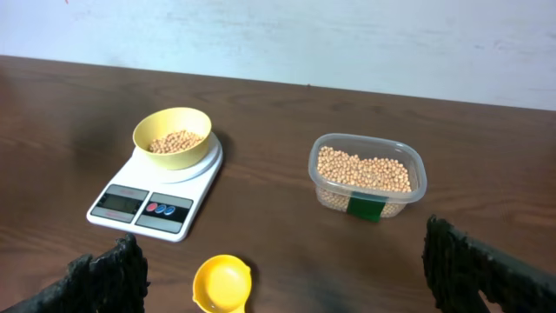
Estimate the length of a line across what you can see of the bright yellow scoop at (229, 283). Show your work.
Actual size ≈ 6.4 cm
Opposite edges: (193, 283), (250, 283)
Size in pixels = 250 − 193 = 57 px
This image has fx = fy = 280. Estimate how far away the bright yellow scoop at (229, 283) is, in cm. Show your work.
Distance from the camera = focal length × actual size / size in pixels = 280 × 6.4 / 57 = 31.4 cm
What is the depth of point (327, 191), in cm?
39.3
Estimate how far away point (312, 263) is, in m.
0.366
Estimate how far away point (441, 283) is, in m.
0.085
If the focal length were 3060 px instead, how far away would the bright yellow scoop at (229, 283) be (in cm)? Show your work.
Distance from the camera = focal length × actual size / size in pixels = 3060 × 6.4 / 57 = 343.6 cm
